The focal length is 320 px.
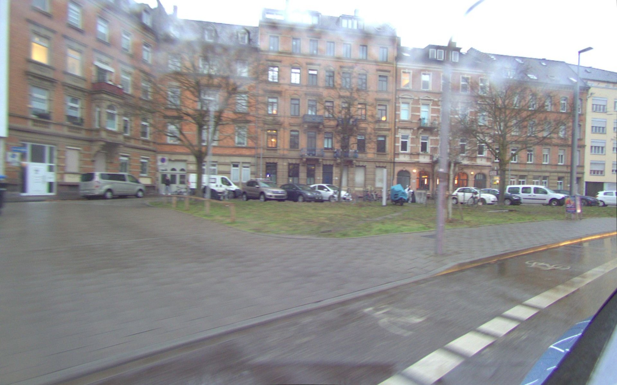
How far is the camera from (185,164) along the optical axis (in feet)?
112

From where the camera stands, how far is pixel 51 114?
2345cm

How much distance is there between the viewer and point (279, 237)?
8272mm

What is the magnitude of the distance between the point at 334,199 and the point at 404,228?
10562 millimetres

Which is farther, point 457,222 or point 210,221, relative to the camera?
point 457,222

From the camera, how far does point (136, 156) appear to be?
3093 centimetres

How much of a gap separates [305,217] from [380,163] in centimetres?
2597

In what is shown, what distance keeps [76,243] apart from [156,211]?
7.12 metres

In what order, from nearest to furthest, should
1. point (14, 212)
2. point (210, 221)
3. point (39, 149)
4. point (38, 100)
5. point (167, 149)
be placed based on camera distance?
point (210, 221), point (14, 212), point (39, 149), point (38, 100), point (167, 149)

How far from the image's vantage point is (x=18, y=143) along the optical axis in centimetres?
2144

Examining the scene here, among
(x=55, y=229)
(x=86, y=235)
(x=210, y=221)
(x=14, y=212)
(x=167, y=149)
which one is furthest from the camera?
(x=167, y=149)

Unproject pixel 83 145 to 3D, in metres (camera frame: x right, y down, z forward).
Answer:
(-17.88, -3.40, 25.84)

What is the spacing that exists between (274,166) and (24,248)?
3279 centimetres

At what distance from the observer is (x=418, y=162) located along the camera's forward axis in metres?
38.0

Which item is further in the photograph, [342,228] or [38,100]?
[38,100]

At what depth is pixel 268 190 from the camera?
22.0 m

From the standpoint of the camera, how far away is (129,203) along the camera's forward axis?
19.9m

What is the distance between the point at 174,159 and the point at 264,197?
16.3 meters

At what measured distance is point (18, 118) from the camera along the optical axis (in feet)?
70.4

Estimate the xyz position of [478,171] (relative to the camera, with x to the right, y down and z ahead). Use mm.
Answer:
(21424, -2022, 39339)

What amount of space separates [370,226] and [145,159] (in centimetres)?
2820

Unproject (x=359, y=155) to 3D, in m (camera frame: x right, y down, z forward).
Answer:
(6.34, -3.69, 36.85)

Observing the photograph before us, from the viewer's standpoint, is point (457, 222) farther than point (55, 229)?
Yes
